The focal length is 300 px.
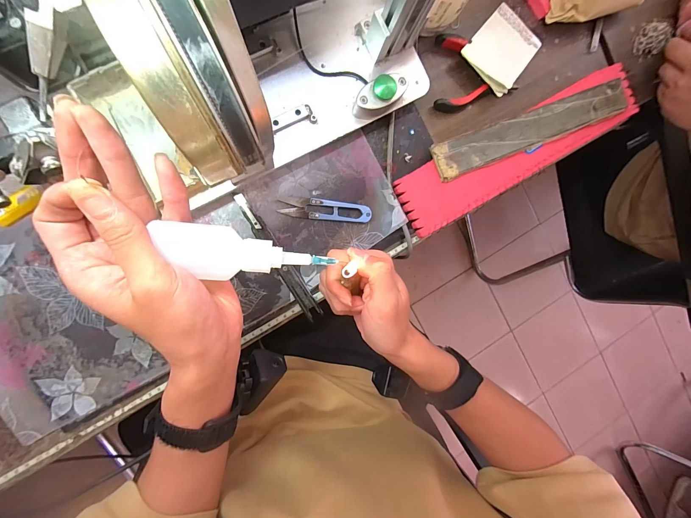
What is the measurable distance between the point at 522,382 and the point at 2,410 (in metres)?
1.38

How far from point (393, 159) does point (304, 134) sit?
105 millimetres

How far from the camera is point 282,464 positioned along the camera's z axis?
0.32 m

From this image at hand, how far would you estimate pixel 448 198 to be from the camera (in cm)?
35.4

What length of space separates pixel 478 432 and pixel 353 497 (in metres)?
0.14

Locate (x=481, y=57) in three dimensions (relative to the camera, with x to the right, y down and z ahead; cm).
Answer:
(15.7, -23.2, 34.6)

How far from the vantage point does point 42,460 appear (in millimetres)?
307

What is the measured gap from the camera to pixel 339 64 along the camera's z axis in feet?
1.04

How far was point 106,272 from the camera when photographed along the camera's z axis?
169 mm

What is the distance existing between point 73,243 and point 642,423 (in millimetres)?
1847

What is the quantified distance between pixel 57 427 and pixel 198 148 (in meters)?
0.34

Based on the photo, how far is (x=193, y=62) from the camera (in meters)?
0.13

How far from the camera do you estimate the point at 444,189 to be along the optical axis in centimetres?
35.2

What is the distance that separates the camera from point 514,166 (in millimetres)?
366

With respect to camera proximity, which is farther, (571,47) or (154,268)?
(571,47)

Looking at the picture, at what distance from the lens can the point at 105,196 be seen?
0.15m

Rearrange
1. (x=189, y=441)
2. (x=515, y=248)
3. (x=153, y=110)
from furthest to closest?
(x=515, y=248) → (x=189, y=441) → (x=153, y=110)

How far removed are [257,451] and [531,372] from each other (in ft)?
3.81

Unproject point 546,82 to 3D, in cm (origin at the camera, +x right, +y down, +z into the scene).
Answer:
(25.4, -22.4, 38.0)

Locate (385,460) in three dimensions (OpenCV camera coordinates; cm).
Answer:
(4.0, 20.3, 30.2)

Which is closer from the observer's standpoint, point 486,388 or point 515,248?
point 486,388

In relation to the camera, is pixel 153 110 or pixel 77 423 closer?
pixel 153 110

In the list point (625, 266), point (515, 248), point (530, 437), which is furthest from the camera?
point (515, 248)
